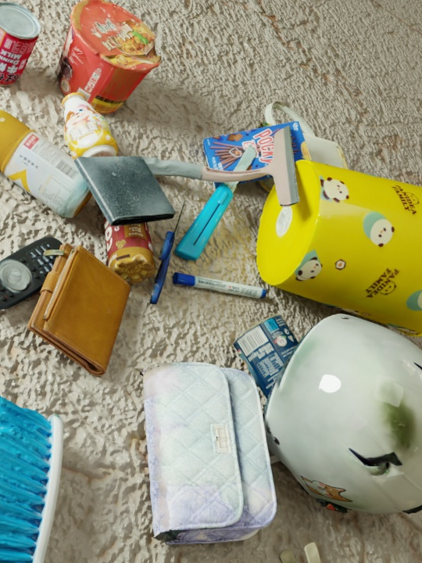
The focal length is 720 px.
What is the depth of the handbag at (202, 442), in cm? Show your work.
Edges: (210, 364), (210, 543)
Physical size parallel to the image plane ≈ 19.9 cm
Size in pixels = 543 - 364 = 179 px
Depth = focal length × physical size / size in pixels = 720 × 19.9 / 179 = 80.0 cm
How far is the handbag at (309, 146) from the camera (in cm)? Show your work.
Edges: (265, 106), (347, 167)
Physical size parallel to the image plane ≈ 17.4 cm
Size in pixels = √((347 - 265)² + (167 - 106)²) = 102 px
Depth = focal length × physical size / size in pixels = 720 × 17.4 / 102 = 122.8 cm
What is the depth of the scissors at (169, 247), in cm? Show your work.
Edges: (184, 202), (155, 304)
Physical size parallel to the image plane ≈ 13.6 cm
Size in pixels = √((184 - 155)² + (304 - 202)²) = 106 px
Depth = focal length × physical size / size in pixels = 720 × 13.6 / 106 = 92.4 cm
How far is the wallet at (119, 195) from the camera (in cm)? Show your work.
Edges: (76, 159), (173, 216)
Physical size parallel to the image plane ≈ 14.3 cm
Size in pixels = √((173 - 76)² + (216 - 159)²) = 113 px
Depth = focal length × physical size / size in pixels = 720 × 14.3 / 113 = 91.1 cm
